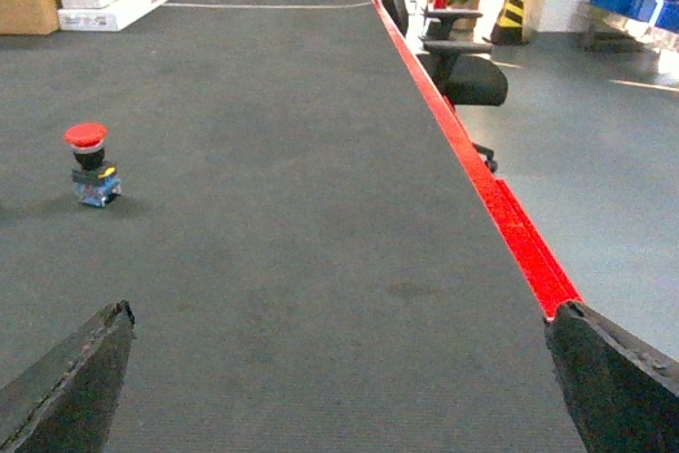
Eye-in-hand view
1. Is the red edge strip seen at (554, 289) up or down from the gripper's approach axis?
down
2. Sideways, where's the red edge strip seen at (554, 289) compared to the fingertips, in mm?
right 204 millimetres
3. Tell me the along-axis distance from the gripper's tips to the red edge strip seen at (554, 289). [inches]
about 10.3 inches
